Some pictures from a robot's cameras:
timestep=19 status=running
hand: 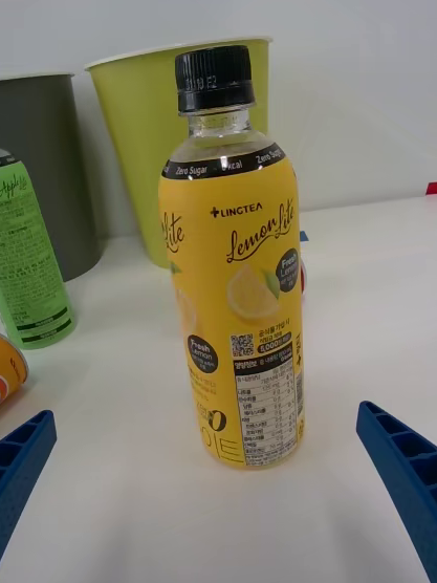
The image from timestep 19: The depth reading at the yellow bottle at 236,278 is 174 mm.
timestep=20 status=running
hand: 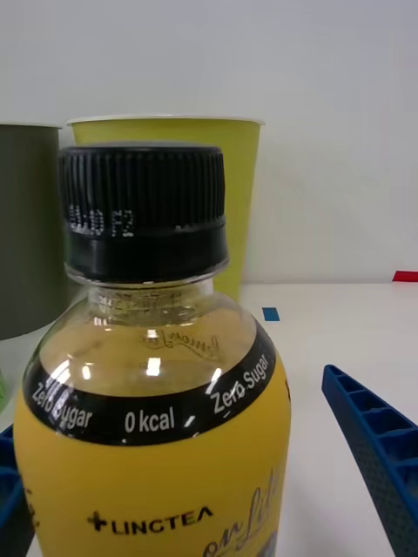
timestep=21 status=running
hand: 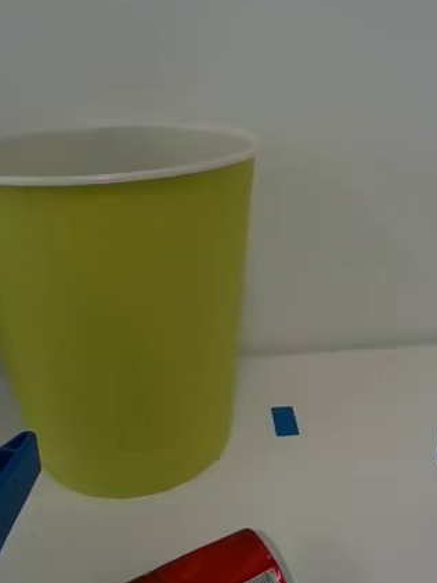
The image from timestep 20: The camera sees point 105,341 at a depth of 63 mm.
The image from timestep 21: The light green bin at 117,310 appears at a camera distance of 313 mm.
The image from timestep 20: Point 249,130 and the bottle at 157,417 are 321 mm apart.
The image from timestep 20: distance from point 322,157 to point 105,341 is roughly 479 mm
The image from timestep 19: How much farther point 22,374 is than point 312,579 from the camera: 133 mm.
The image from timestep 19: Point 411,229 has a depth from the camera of 529 mm.
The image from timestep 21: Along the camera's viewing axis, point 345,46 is 422 mm out.
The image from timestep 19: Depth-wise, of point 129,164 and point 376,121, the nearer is point 129,164.
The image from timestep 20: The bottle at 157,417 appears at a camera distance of 55 mm.
